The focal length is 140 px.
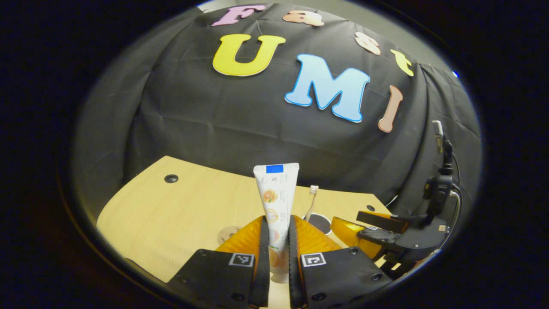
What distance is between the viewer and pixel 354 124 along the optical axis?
1.975 feet

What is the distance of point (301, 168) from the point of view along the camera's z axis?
69.8cm

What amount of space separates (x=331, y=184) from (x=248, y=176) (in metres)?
0.469

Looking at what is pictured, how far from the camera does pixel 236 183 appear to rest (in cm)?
54.6

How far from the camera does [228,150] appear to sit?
25.98 inches

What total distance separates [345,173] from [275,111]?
0.540 metres

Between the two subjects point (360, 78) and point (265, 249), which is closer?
point (265, 249)

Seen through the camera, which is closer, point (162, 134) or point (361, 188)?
point (162, 134)

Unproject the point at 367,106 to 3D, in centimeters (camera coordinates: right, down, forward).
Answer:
(48.0, -30.0, 55.3)

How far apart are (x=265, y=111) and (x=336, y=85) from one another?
1.269ft

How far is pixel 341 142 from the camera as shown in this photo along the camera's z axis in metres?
0.641

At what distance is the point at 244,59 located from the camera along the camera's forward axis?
50.6 centimetres

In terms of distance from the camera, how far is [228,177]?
1.868 ft

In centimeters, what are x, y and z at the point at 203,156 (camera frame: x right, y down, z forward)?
(-38.2, -0.2, 66.4)

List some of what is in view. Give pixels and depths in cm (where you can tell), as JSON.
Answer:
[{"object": "toothbrush", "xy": [314, 189]}, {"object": "coaster", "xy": [229, 234]}, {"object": "wooden desktop", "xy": [171, 214], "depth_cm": 28.1}, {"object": "white toothpaste tube", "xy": [277, 193], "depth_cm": 11.0}, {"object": "cup", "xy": [320, 223]}]

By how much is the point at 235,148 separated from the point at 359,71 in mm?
819

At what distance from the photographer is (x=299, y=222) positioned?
12.2 centimetres

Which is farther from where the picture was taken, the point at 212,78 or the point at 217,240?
the point at 212,78
